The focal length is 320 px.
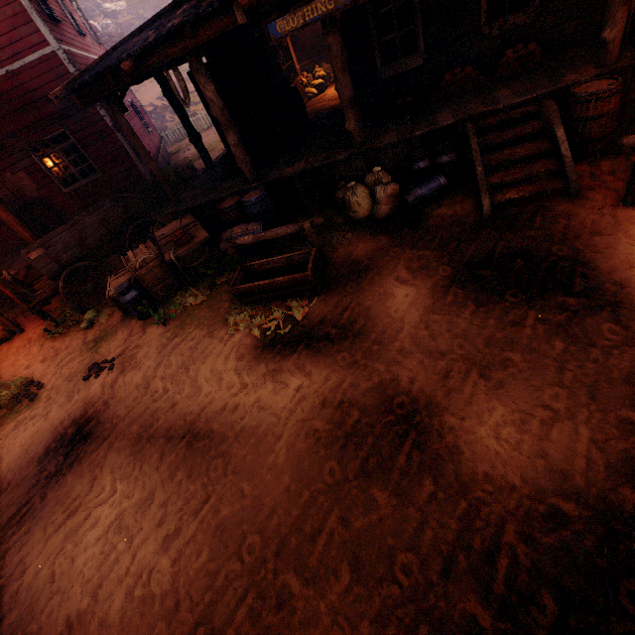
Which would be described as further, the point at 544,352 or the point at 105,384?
the point at 105,384

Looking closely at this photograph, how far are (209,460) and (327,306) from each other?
264cm

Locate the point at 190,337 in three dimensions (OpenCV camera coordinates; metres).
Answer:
(-2.25, 0.36, 5.61)

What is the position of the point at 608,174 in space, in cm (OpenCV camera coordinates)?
(442, -218, 482)

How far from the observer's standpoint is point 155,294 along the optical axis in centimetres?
674

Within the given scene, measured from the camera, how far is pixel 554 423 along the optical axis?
9.18ft

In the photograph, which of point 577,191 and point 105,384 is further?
point 105,384

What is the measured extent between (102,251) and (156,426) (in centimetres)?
536

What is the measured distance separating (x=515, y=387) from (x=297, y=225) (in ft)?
12.5

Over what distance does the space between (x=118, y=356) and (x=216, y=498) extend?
13.0 feet

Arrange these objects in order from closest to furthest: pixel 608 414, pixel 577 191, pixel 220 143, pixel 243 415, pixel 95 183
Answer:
pixel 608 414 < pixel 243 415 < pixel 577 191 < pixel 95 183 < pixel 220 143

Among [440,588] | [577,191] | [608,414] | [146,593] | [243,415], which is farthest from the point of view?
[577,191]

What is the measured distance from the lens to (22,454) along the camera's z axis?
499cm

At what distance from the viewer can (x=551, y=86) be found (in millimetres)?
5160

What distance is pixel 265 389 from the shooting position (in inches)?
165

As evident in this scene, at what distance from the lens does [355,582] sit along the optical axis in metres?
2.51

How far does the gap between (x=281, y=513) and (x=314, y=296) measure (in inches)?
123

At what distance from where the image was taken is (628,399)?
8.96ft

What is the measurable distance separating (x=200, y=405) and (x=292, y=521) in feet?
6.89

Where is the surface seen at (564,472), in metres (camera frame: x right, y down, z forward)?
(1.97, 1.24, 2.53)

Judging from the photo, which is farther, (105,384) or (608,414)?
(105,384)

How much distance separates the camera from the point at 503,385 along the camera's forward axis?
318 cm

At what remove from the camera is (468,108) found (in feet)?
18.9
